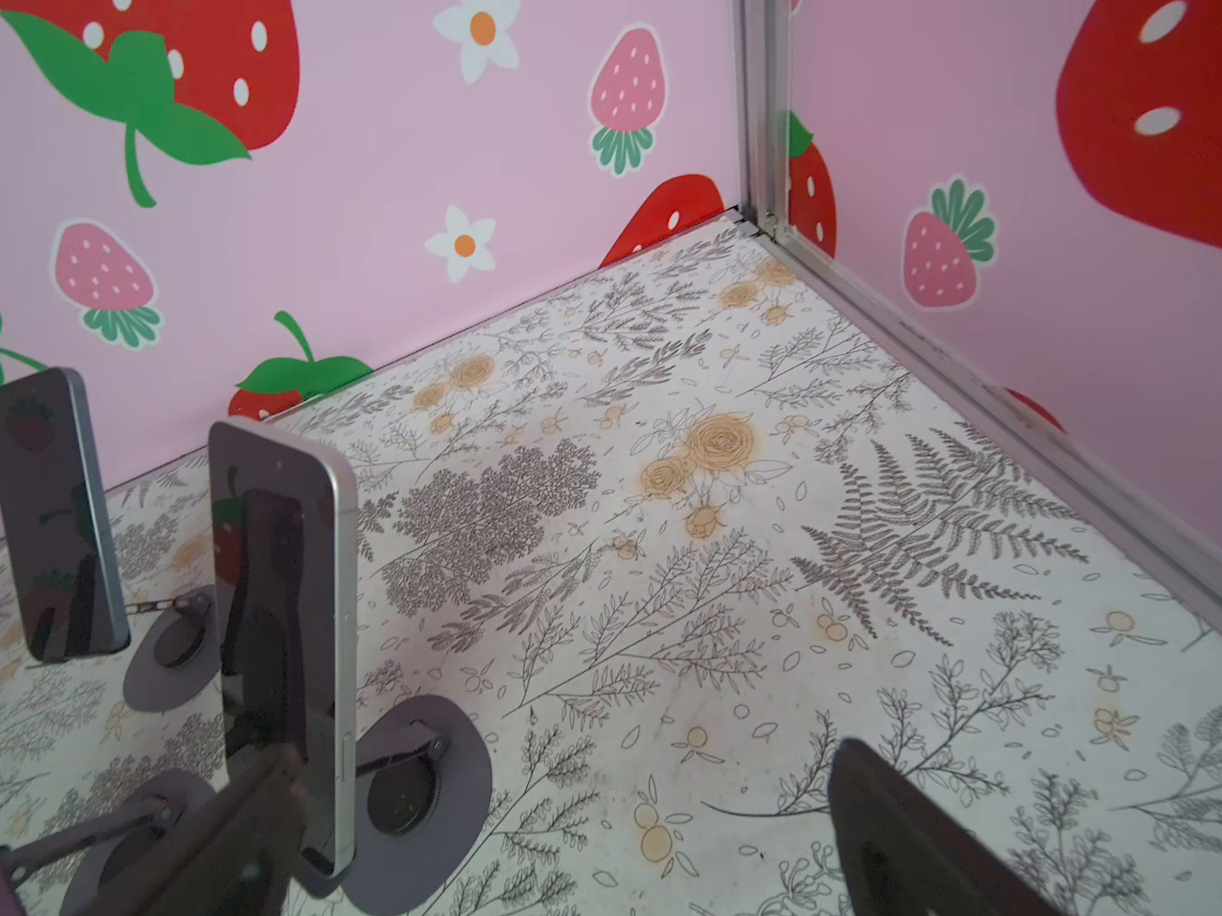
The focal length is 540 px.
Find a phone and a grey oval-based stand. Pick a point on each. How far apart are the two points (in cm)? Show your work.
Phone: at (50, 494), depth: about 29.5 cm
Grey oval-based stand: at (408, 865), depth: about 24.1 cm
Offset across the image: about 26.1 cm
Depth offset = 29.5 - 24.1 = 5.4 cm
Distance = sqrt(offset across the image^2 + depth offset^2) = sqrt(26.1^2 + 5.4^2) = 26.7 cm
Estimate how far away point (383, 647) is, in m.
0.316
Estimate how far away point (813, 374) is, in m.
0.347
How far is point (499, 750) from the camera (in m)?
0.261
